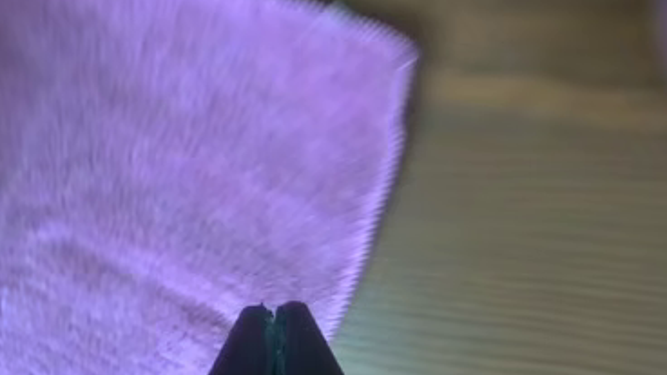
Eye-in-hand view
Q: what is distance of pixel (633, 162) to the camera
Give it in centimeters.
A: 21.7 centimeters
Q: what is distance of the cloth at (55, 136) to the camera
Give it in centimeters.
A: 24.3 centimeters
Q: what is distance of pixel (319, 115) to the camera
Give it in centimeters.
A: 22.9 centimeters
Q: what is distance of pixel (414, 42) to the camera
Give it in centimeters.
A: 22.2 centimeters
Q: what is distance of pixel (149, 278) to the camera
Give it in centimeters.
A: 24.4 centimeters
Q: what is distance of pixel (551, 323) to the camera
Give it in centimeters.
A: 22.6 centimeters
